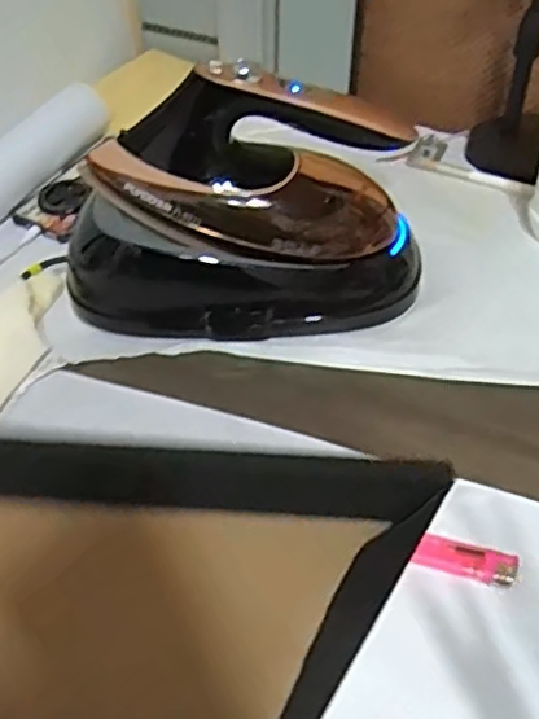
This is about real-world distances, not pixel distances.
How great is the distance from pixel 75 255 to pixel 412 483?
492mm

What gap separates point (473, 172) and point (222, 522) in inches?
25.77

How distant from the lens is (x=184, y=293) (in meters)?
0.653

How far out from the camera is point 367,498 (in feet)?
0.701

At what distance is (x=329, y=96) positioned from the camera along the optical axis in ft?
1.864

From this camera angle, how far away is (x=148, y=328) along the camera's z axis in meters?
0.654

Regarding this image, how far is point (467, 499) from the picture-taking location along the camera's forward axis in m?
0.522

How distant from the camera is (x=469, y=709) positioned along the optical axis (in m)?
0.436

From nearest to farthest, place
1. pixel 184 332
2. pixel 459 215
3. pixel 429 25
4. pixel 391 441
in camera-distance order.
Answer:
pixel 391 441, pixel 184 332, pixel 459 215, pixel 429 25

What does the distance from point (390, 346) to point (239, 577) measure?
1.412 feet

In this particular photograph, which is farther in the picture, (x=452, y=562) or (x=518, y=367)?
(x=518, y=367)

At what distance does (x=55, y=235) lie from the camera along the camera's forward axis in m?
0.737

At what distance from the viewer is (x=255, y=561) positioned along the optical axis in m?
0.221

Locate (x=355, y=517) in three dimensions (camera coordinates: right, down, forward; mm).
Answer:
(24, 45, 217)

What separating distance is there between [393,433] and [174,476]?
0.390 metres

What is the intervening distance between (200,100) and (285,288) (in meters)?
0.173

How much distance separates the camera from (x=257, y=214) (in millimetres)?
583

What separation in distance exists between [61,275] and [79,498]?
533 mm

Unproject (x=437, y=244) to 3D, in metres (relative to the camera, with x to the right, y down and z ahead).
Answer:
(0.157, -0.109, 0.725)

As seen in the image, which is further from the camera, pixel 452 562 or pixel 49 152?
pixel 49 152

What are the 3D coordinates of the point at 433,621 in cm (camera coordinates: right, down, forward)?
(9.7, 15.6, 46.3)

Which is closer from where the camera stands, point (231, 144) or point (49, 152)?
point (231, 144)

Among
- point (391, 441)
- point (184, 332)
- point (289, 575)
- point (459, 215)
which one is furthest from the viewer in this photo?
point (459, 215)
